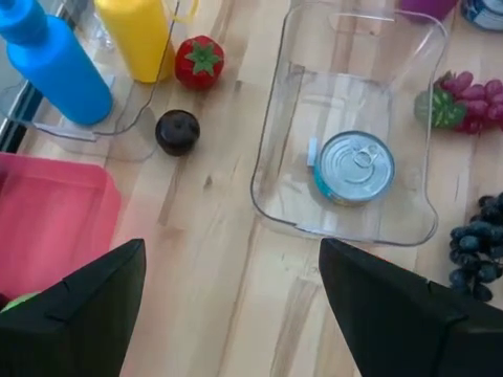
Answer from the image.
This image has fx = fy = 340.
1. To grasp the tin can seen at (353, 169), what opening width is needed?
8.4 centimeters
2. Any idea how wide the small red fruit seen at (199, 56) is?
6.2 centimeters
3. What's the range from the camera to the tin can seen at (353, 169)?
39.0 centimeters
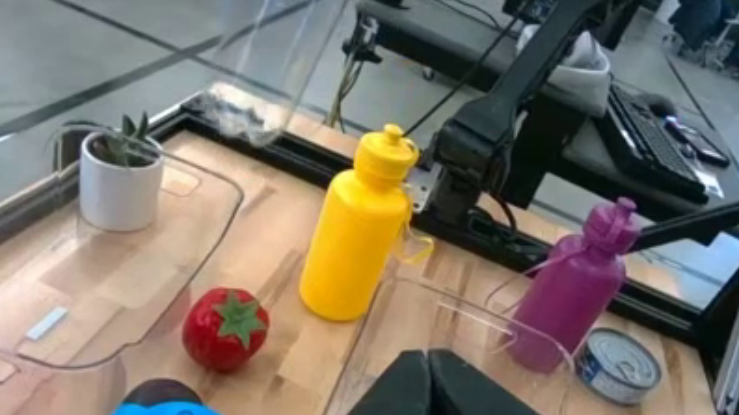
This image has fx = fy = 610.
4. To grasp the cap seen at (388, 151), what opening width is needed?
5.0 centimeters
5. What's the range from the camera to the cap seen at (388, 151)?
50.1 centimeters
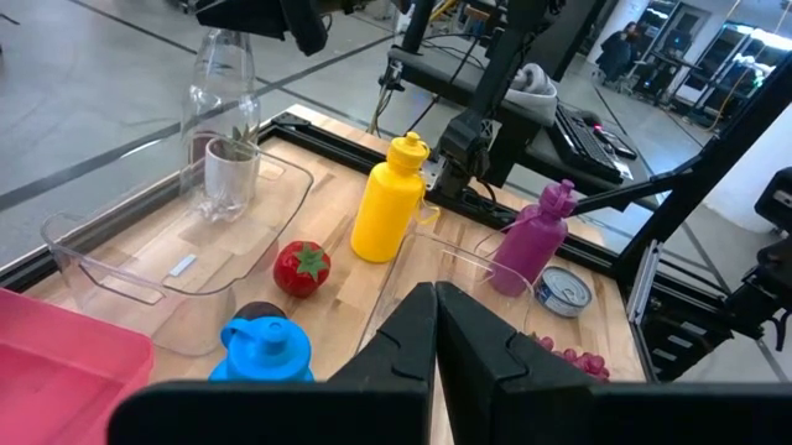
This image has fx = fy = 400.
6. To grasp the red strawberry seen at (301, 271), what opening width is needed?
6.6 centimeters
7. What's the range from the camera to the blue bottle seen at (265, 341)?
22.0 centimeters
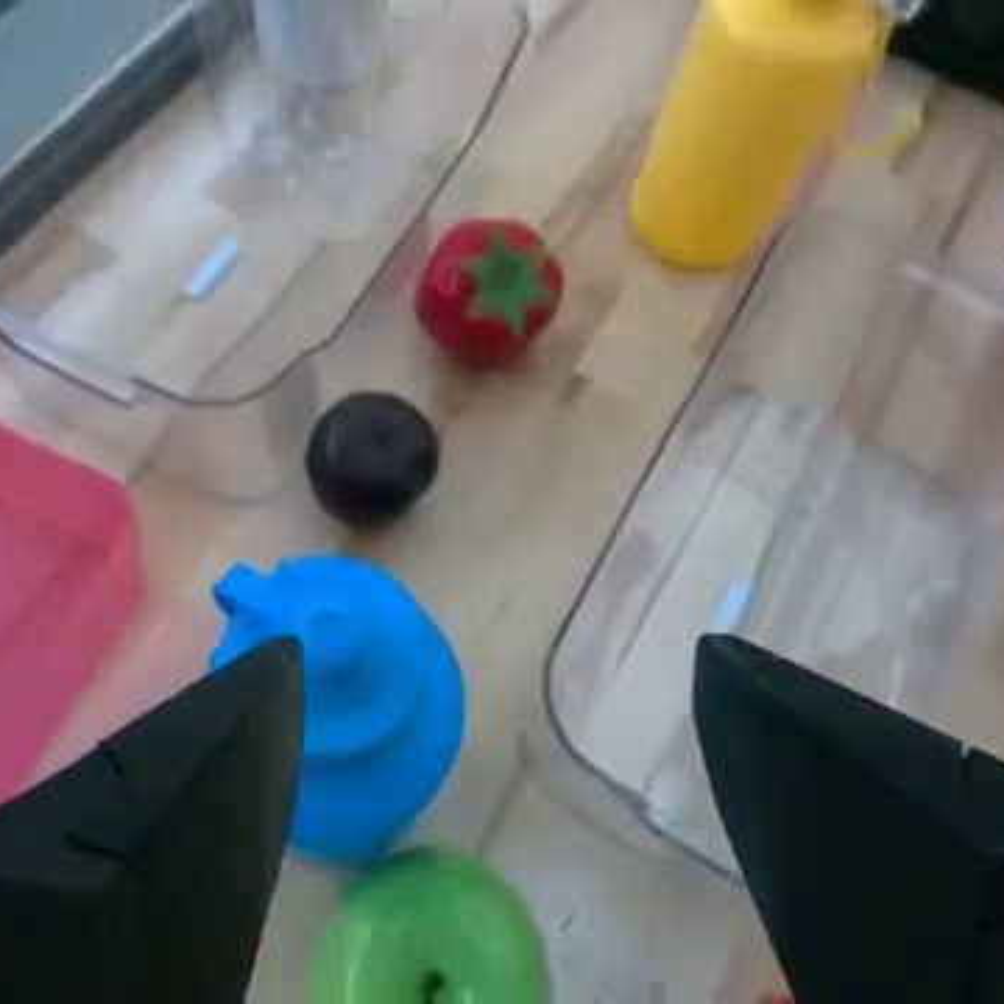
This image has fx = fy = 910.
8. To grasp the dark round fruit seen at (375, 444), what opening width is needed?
5.5 centimeters
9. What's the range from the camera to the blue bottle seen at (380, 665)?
19.6 centimeters
